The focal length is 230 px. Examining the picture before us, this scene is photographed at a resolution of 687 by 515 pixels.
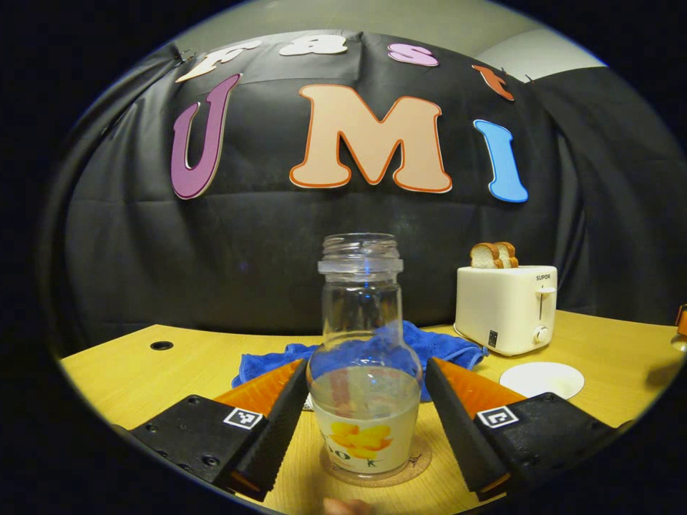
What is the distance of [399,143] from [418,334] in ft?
1.396

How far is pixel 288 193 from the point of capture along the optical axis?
0.419 metres

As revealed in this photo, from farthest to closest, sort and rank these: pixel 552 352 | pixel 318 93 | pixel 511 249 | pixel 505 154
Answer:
pixel 505 154 > pixel 318 93 > pixel 511 249 > pixel 552 352

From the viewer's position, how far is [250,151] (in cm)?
40.2

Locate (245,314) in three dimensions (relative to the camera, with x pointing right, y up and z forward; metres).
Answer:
(-0.221, -0.140, 0.461)

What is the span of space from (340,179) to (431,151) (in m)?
0.220

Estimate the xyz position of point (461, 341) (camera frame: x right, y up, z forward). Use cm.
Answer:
(16.8, -14.0, 28.0)

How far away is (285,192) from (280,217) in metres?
0.054

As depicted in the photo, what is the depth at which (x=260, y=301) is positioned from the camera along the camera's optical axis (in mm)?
456

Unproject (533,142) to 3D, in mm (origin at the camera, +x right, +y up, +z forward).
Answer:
(628, 458, 478)

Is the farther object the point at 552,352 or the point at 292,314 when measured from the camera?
the point at 292,314

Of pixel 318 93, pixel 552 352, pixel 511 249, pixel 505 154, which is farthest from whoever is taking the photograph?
pixel 505 154

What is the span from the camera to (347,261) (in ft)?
0.321

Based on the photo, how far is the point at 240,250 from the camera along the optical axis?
0.432 metres

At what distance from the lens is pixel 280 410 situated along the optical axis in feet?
0.265

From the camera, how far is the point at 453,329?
1.481ft

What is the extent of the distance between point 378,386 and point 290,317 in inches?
15.92

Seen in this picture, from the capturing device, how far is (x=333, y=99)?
39.6cm

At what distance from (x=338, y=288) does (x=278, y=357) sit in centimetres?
28.4

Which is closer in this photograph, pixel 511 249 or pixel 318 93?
pixel 511 249

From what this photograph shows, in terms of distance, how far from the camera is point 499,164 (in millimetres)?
457

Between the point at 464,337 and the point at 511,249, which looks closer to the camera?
the point at 511,249

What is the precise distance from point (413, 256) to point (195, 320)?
0.533m
